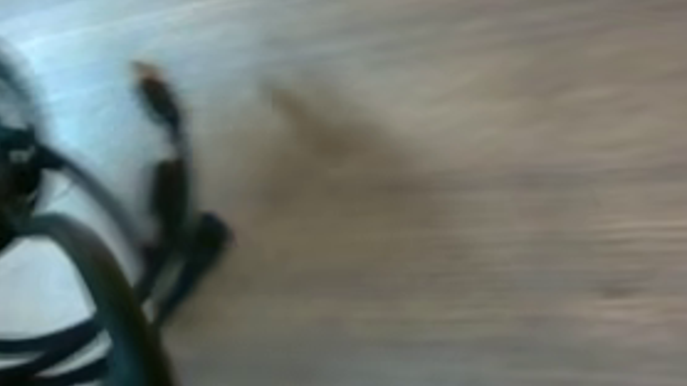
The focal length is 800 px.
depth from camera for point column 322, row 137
Roughly 0.315 m.
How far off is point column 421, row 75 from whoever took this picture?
I'd say 0.302 m.
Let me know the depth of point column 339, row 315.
Looks like 0.311 m.
